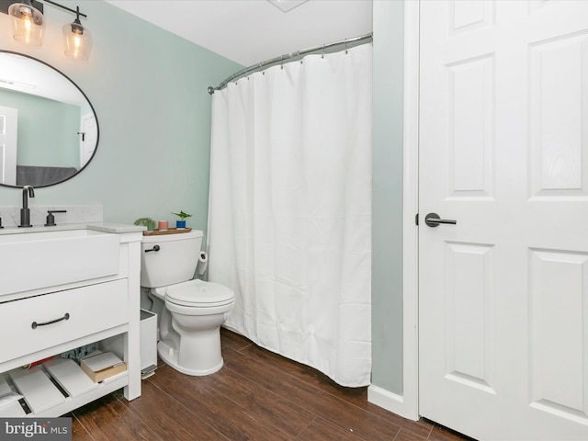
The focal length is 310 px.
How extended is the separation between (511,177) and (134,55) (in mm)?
2240

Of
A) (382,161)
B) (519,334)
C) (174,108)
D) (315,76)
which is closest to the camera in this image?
(519,334)

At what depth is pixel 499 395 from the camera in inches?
48.7

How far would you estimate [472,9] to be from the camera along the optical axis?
4.16 feet

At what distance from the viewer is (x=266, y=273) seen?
206cm

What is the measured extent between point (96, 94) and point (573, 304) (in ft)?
8.32

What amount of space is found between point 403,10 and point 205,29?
1402mm

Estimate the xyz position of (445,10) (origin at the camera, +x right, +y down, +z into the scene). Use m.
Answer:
(0.65, -0.90, 1.33)

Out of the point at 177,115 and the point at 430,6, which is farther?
the point at 177,115

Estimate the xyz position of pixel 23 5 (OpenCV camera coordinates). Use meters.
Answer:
(-1.32, -1.05, 1.51)

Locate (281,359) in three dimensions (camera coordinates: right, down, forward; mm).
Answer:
(-79, 886, 1978)

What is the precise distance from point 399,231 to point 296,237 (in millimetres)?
661

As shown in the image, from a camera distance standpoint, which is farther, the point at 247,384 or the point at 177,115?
the point at 177,115

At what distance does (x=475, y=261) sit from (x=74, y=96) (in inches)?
88.7

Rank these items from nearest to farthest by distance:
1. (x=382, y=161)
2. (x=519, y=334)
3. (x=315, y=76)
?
1. (x=519, y=334)
2. (x=382, y=161)
3. (x=315, y=76)

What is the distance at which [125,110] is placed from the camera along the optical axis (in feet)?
6.53

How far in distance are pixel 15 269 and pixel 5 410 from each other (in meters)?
0.58

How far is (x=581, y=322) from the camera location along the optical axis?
1084mm

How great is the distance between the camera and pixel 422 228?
1.40m

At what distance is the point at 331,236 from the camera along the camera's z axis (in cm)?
174

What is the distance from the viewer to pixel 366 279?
1604 millimetres

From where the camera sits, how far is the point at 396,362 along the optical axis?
147 cm

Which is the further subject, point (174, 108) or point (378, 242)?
point (174, 108)
